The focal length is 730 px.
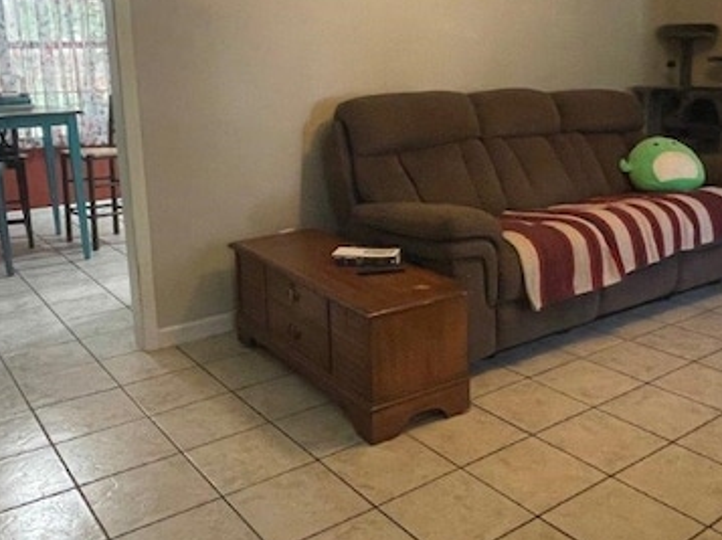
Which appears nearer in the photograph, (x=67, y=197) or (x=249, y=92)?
(x=249, y=92)

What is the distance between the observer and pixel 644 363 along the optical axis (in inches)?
110

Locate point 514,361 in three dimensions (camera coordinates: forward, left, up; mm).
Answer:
(2890, -612, -357)

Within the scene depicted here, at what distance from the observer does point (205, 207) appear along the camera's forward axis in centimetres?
309

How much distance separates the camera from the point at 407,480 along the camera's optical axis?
6.87ft

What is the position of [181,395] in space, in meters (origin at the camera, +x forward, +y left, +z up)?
(2.68, 0.64, -0.44)

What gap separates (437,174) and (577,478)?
160cm

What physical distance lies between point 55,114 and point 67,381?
210 centimetres

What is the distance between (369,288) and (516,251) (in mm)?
639

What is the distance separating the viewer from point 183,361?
117 inches

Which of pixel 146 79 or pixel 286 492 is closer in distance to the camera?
pixel 286 492

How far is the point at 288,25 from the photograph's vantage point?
10.2 feet

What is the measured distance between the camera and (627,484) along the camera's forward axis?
2020 mm

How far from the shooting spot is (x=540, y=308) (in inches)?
109

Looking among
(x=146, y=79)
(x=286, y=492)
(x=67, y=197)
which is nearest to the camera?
(x=286, y=492)

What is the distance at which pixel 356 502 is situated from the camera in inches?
78.8

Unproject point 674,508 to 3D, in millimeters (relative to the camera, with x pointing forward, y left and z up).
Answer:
(1905, -819, -619)

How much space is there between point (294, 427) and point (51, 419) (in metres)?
0.82

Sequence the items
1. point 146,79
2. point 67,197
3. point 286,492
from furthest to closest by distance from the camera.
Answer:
point 67,197 → point 146,79 → point 286,492

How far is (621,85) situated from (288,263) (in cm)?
291

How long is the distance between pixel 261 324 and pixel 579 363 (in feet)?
4.12

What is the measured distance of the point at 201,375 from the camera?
9.34ft

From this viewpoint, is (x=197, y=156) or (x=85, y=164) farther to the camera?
(x=85, y=164)
